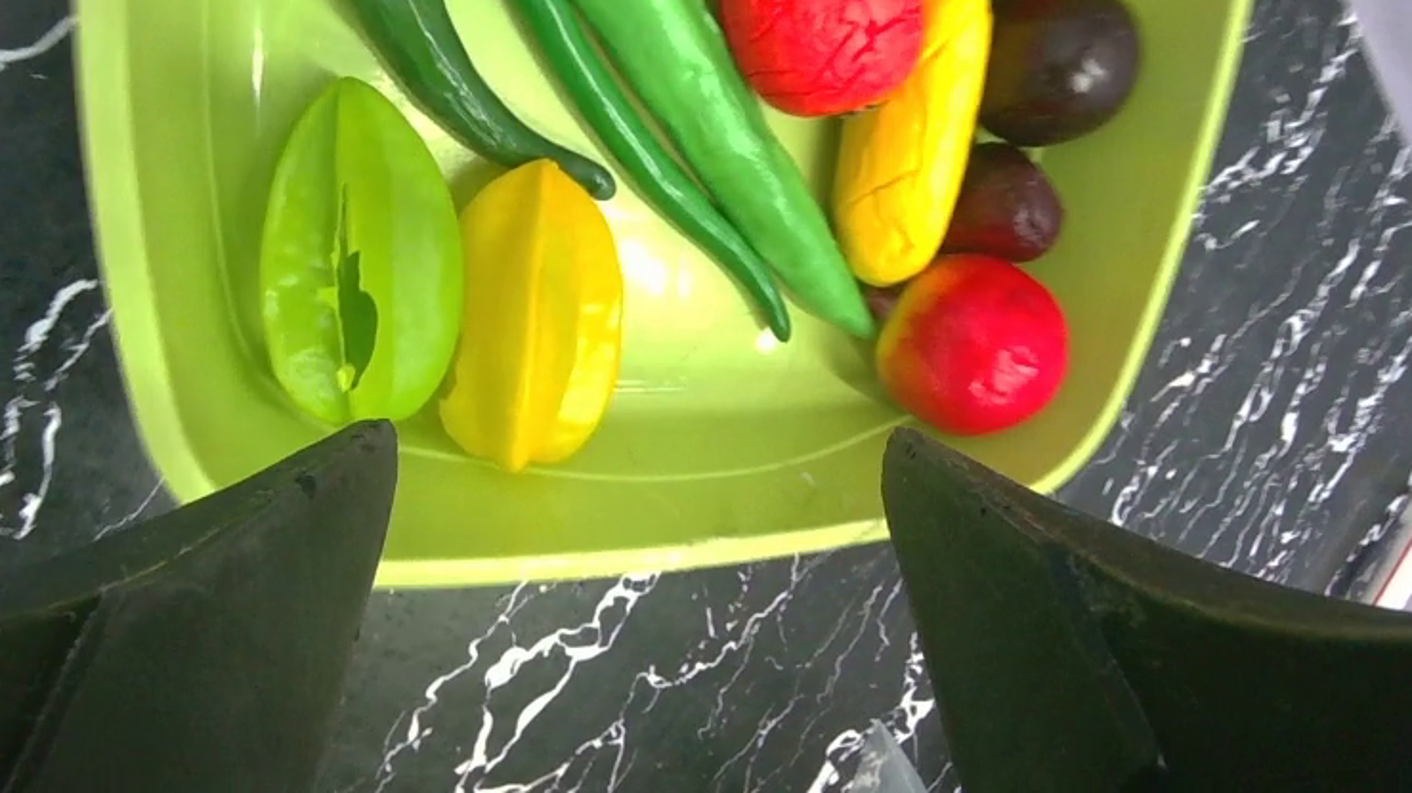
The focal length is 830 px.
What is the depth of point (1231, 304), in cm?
48.7
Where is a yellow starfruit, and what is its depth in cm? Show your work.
Location: (537, 310)
Opposite edges: (519, 470), (557, 164)
Span in the image = √((557 − 519)² + (470 − 164)²) = 308 px
True span ≈ 9.5 cm
Distance = focal length × true span ÷ span in the image = 830 × 9.5 ÷ 308 = 25.6 cm
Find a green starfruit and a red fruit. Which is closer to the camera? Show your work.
Green starfruit: at (362, 249), depth ≈ 22.2 cm
Red fruit: at (971, 342), depth ≈ 31.0 cm
Compare the depths: 22.2 < 31.0
Closer: green starfruit
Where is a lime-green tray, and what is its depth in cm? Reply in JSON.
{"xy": [176, 104], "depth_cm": 20.1}
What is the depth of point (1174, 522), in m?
0.532
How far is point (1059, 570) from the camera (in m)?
0.085
